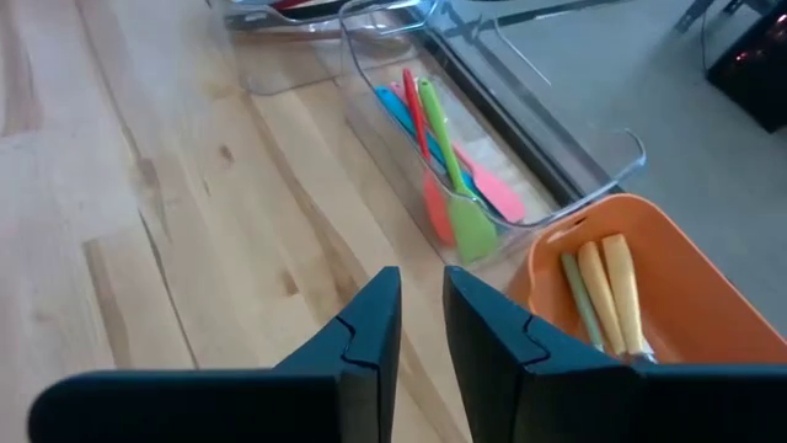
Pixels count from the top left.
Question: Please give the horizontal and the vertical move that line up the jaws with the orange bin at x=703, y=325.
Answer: It needs 24.0cm to the right and 13.6cm down.

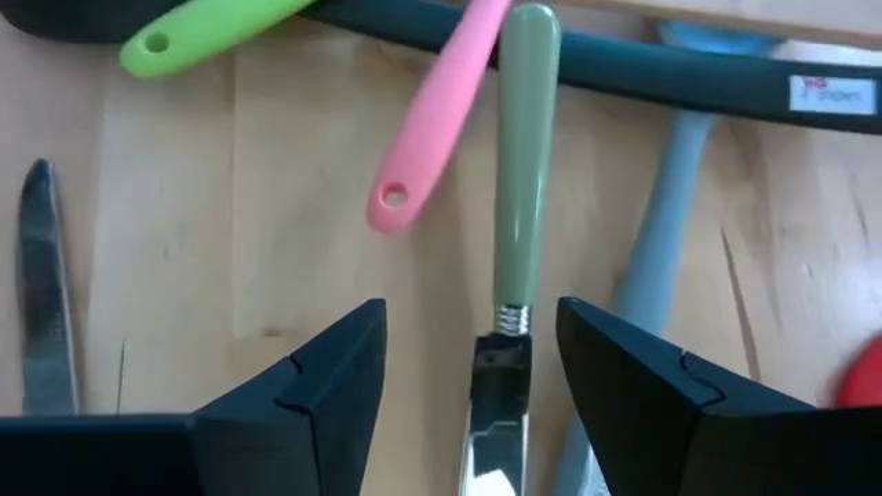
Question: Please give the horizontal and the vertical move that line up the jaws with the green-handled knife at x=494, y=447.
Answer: It needs 0.6cm to the right and 4.7cm down.

